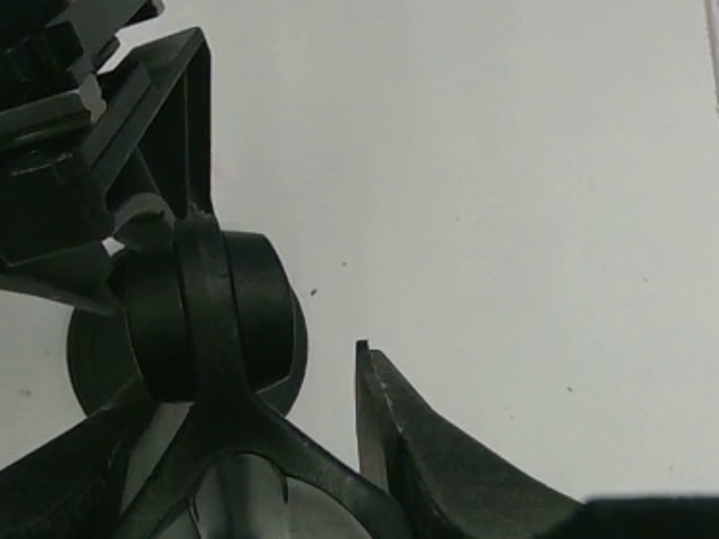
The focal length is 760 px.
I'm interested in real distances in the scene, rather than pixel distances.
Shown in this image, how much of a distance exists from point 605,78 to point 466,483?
45.6cm

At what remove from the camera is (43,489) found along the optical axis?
0.080m

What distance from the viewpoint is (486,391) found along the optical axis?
433 millimetres

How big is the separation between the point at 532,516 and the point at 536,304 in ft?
1.278

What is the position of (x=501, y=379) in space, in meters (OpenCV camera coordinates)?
(0.080, 0.062, 0.437)

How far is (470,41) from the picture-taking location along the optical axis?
0.458 metres

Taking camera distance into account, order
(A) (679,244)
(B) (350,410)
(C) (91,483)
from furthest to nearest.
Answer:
(A) (679,244) → (B) (350,410) → (C) (91,483)

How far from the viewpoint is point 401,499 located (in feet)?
0.287

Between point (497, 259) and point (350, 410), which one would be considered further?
point (497, 259)

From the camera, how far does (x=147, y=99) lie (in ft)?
0.521

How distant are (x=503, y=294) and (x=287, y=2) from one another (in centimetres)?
20.5

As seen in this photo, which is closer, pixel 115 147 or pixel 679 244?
pixel 115 147

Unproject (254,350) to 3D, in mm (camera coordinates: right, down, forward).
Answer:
(-14, 10, 97)

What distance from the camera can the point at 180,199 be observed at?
0.207 metres

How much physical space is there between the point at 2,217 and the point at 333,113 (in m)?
0.306

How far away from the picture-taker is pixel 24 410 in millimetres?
343

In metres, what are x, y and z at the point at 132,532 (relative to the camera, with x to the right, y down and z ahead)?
(-0.026, 0.030, 0.084)

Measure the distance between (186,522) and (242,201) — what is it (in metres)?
0.314

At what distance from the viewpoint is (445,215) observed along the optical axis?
1.434 ft

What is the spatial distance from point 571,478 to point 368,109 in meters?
0.241

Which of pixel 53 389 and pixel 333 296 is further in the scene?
pixel 333 296

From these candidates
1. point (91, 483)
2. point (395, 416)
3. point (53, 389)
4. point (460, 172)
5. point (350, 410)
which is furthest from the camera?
point (460, 172)

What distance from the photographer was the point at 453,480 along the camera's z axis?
0.278 ft
